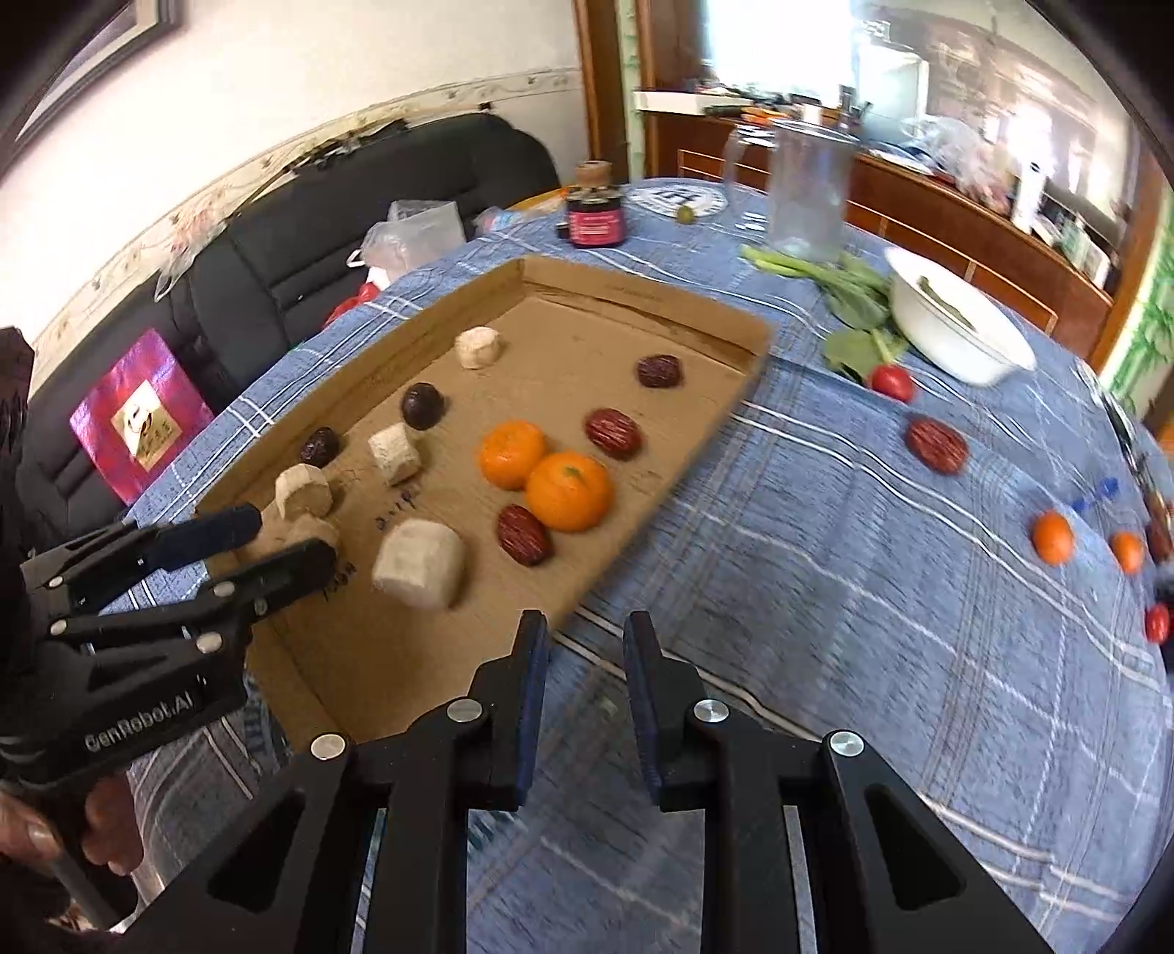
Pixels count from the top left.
The estimated depth of the red tomato near <890, 379> from the camera is 0.224 metres.
The physical width of the small orange near <569, 488> comes out to 0.037 metres.
As the crow flies, the red tomato near <890, 379> to the white bowl near <923, 319> is 0.080 metres.
Along the camera's viewing axis, the small orange near <569, 488> is 0.184 metres out.
